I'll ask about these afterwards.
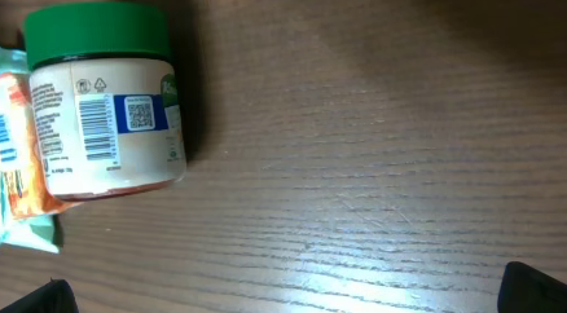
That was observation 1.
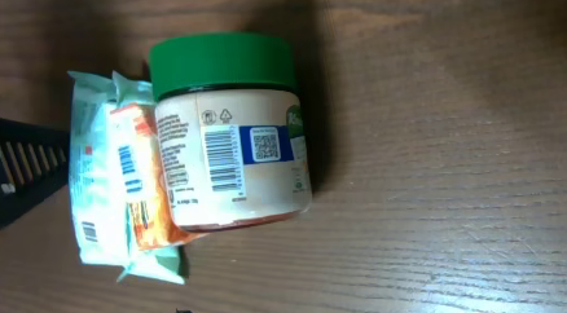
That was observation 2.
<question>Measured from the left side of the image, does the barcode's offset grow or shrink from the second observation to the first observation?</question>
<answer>Shrink</answer>
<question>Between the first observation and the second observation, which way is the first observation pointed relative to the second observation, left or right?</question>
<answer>Right</answer>
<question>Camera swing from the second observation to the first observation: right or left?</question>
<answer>Right</answer>
